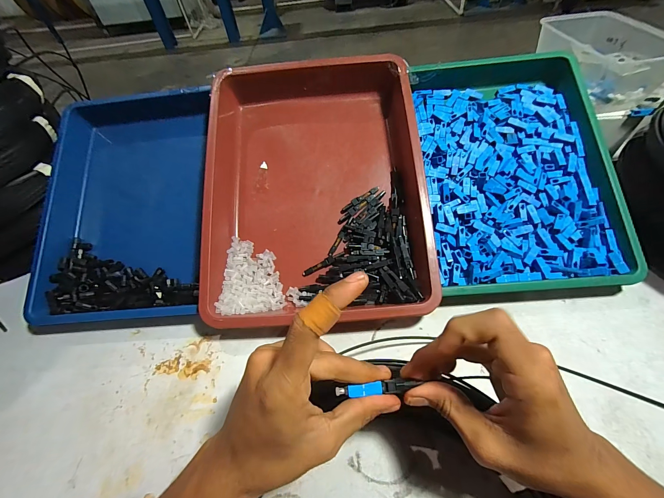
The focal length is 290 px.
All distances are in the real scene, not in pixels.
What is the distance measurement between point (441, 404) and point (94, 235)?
1.566 ft

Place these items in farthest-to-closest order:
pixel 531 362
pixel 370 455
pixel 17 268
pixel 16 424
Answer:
pixel 17 268
pixel 16 424
pixel 370 455
pixel 531 362

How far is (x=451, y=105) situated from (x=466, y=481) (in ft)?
1.449

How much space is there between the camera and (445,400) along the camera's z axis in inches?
7.86

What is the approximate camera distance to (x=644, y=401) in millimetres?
266

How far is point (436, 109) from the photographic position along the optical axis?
1.335ft

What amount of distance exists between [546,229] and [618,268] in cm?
7.9

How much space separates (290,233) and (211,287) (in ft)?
0.393

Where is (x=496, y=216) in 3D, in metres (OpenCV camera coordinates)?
(0.204, -0.040, 0.356)

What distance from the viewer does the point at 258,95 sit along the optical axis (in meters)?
0.425

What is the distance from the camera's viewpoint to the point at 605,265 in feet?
1.042

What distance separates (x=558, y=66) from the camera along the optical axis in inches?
15.30

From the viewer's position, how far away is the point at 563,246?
34.3 centimetres

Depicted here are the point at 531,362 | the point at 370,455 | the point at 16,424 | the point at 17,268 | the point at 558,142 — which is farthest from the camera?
the point at 17,268

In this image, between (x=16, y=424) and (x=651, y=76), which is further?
(x=651, y=76)

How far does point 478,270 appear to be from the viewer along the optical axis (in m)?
0.333

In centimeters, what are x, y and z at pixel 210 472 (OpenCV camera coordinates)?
(-7.6, 13.9, 17.8)

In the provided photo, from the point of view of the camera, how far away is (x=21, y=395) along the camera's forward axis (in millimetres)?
322

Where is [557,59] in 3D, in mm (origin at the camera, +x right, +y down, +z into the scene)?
(306, -257, 388)

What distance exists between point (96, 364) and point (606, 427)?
0.524 metres

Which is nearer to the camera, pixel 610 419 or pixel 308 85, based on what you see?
pixel 610 419

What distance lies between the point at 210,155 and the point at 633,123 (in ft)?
1.903

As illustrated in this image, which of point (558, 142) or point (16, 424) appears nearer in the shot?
point (16, 424)
